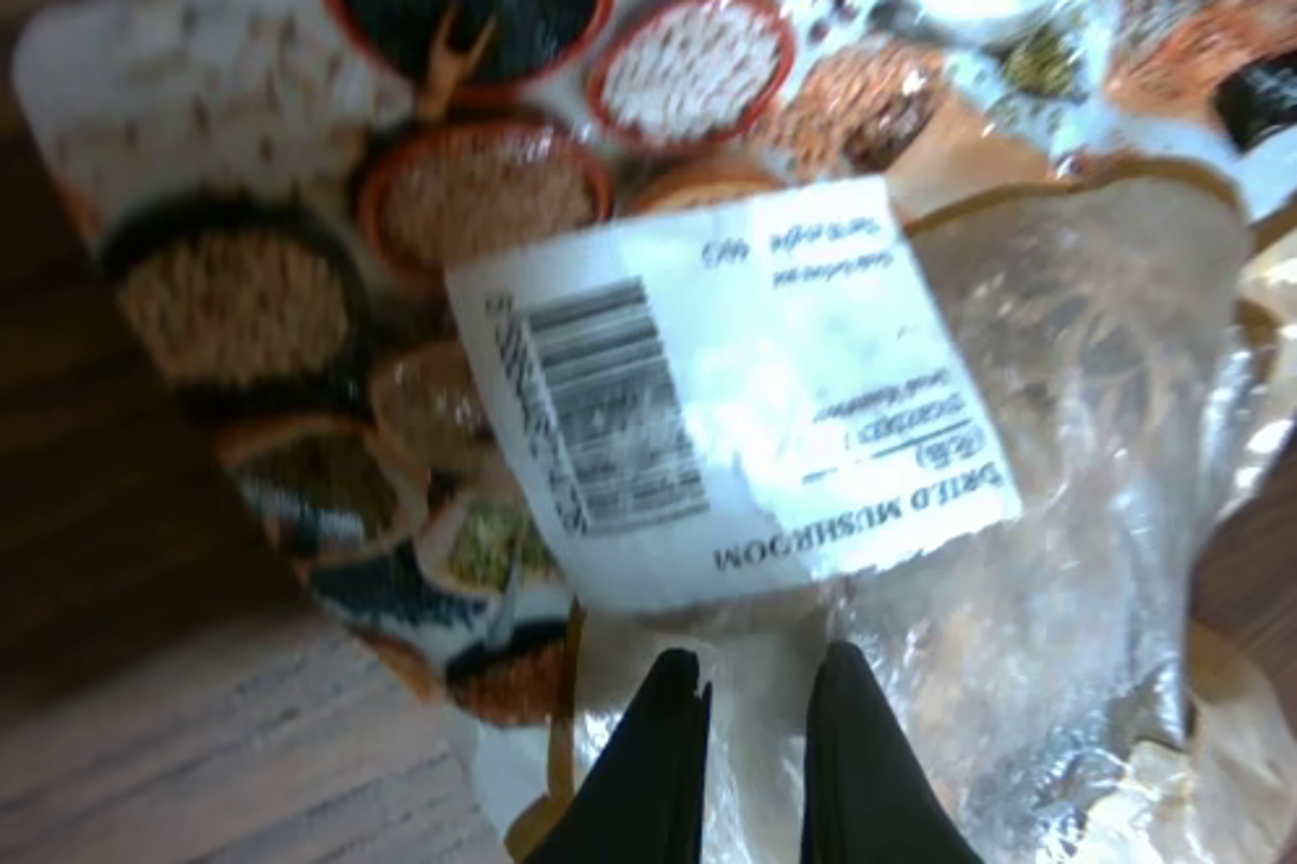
1. The white label near column 745, row 429 — how wide is it in reality?
(1) 10.6 centimetres
(2) 4.9 centimetres
2
2. What's the camera depth reading for the white label near column 745, row 429?
(1) 8.7 centimetres
(2) 16.0 centimetres
(3) 29.4 centimetres
1
